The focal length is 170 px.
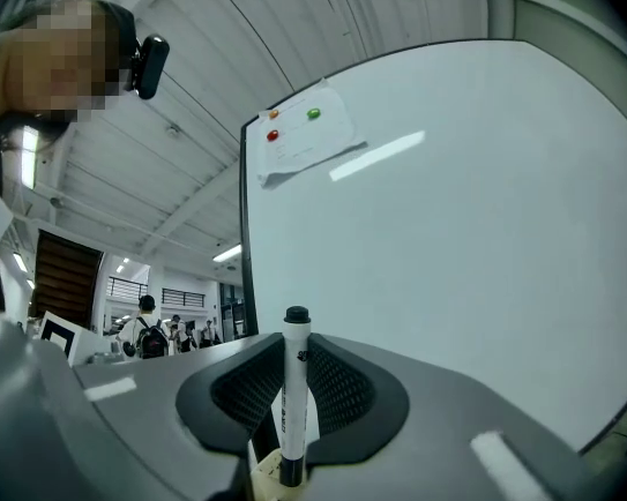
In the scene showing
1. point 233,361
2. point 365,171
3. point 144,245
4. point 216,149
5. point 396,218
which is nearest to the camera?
point 233,361

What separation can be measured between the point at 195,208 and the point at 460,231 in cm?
224.1

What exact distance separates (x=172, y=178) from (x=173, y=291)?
266.9 centimetres

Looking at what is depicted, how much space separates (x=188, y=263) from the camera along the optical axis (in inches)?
109.44

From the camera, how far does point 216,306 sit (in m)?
3.406

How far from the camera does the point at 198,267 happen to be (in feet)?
9.559

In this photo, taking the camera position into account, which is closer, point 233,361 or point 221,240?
point 233,361

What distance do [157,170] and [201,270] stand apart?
2127 mm

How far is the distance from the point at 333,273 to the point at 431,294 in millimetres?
106

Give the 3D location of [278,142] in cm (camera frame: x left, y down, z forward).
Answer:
(6.7, -21.8, 31.4)

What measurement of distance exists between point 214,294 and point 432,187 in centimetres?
421.4

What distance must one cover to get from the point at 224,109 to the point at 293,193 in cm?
153.9

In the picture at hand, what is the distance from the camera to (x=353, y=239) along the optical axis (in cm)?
20.2

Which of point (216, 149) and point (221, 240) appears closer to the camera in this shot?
point (216, 149)

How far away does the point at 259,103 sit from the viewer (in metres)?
1.154

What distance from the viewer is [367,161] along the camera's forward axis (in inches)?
8.84

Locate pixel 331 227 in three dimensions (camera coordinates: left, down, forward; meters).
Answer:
(-0.023, -0.028, 0.217)

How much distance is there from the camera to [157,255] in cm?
236.7

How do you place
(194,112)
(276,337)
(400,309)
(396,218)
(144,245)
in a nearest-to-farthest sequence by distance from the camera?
1. (276,337)
2. (400,309)
3. (396,218)
4. (194,112)
5. (144,245)

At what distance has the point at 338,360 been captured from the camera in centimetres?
7.7

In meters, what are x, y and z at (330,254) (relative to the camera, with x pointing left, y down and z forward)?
(-0.021, 0.005, 0.207)

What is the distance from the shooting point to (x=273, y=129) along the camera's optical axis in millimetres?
342
